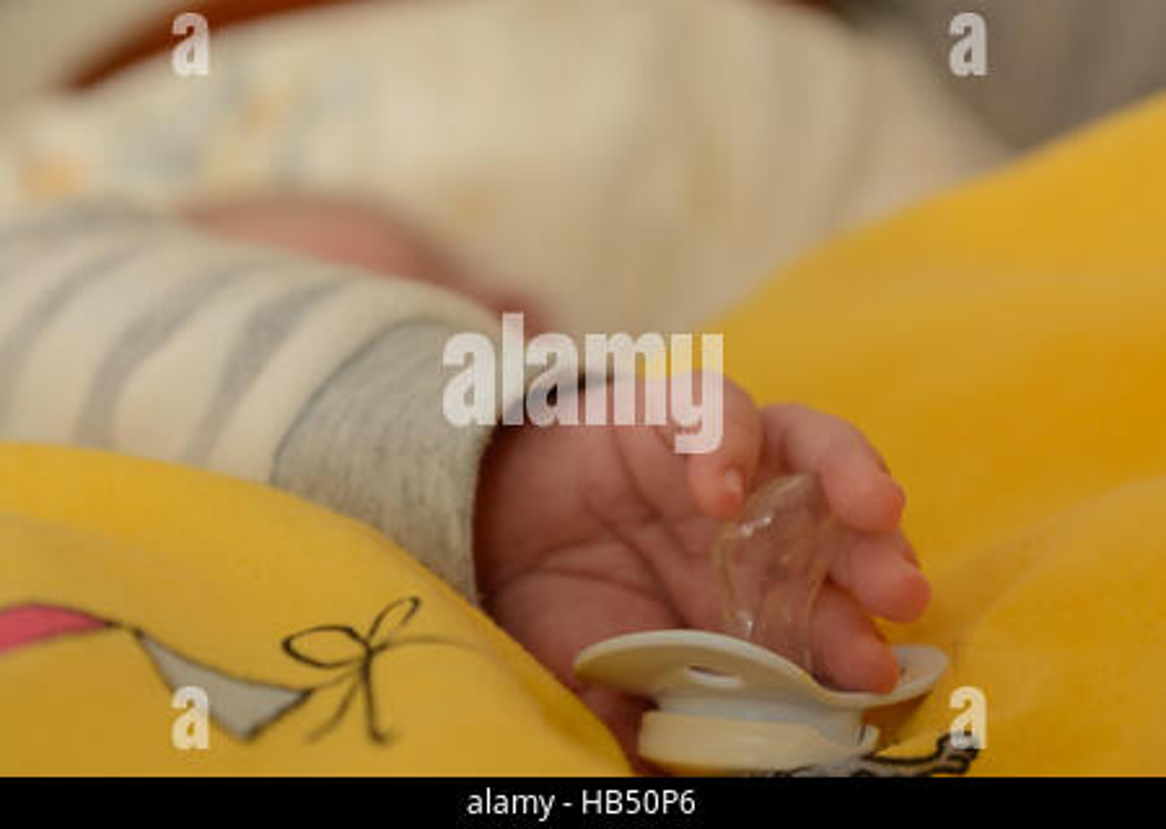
Question: How far is the pacifier from me, looking through this camera? Tell me briefly.
Answer: 27.3 cm or so.

Question: From this vantage point, how far off is point (174, 351)? Tell me briefly.
Answer: Estimated at 37.1 cm.

Question: Less than 20 cm from the camera: is that where point (851, 496) is?
Answer: No.

Question: In this picture, how far from the camera is point (366, 353)? Tell me briefly.
Answer: About 35.4 cm from the camera.

Question: How much distance lies between point (366, 353) and the pacifier at pixel (755, 654), point to point? Tell me briefly.
Answer: Roughly 10.2 cm.

Question: Point (794, 493) — depth? Tell me briefly.
Answer: Estimated at 29.2 cm.

Question: Please give distance of point (174, 351) from point (851, 496). Tell me briefly.
Answer: Just about 12.9 cm.

